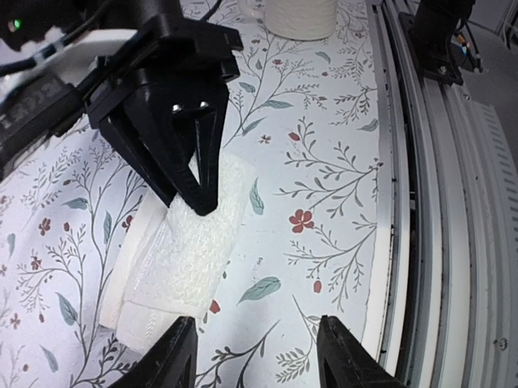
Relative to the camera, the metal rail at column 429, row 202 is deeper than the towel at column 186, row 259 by 58 millimetres.
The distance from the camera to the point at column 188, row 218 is 153 millimetres.
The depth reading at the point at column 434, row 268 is 172 millimetres.
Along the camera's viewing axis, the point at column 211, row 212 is 163 millimetres out.
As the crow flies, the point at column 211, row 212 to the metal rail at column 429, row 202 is 176 millimetres.
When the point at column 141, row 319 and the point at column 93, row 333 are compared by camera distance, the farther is the point at column 93, row 333.
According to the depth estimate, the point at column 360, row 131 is 238 millimetres from the camera.
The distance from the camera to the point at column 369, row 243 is 186 millimetres.
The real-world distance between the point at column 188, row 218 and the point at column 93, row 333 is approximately 118 millimetres.
